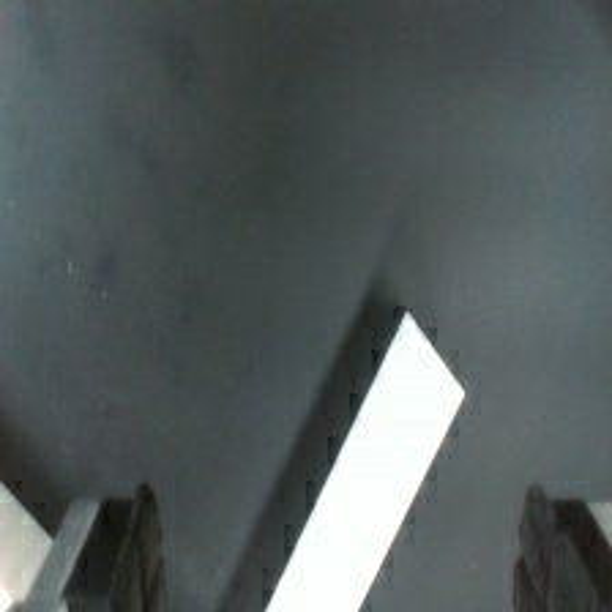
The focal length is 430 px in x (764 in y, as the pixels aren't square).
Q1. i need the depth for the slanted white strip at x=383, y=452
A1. Estimated at 21 centimetres.

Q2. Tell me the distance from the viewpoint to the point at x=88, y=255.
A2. Its depth is about 19 centimetres.

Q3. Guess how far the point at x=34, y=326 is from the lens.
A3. The camera is 20 centimetres from the point at x=34, y=326.

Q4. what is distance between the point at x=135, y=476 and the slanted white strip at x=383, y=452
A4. Somewhere around 12 centimetres.

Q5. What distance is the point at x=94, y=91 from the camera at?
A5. 19 centimetres, roughly.

